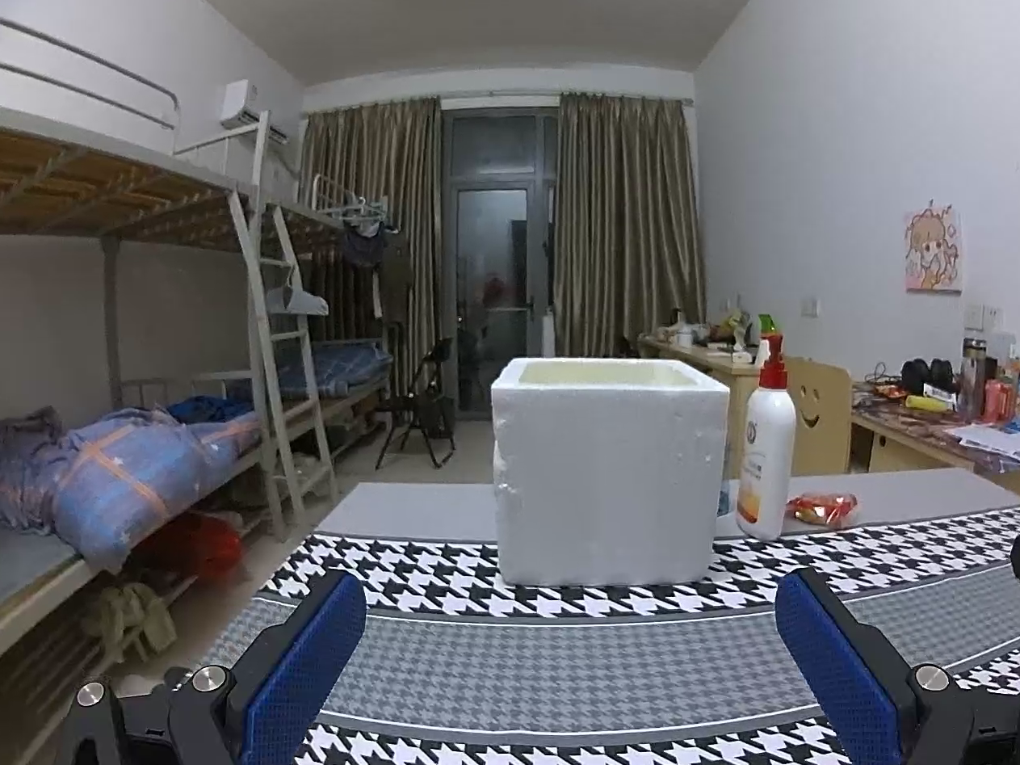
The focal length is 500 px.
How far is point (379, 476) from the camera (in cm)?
276.1
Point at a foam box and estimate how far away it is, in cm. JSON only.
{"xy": [609, 471], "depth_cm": 35.6}
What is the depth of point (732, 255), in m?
3.18
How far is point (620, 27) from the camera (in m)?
2.78
